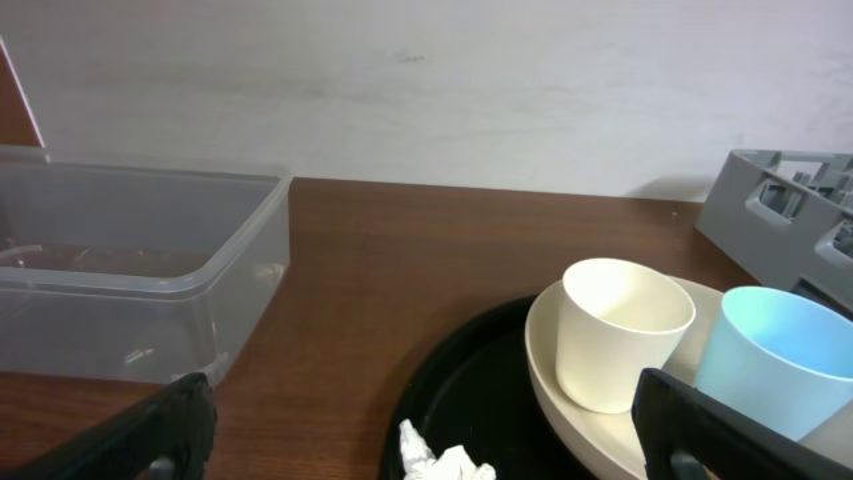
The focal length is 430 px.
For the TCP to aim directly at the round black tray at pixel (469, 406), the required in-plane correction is 2.9 cm to the right and 15.6 cm down.
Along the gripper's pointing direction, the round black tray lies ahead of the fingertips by 14.2 cm.
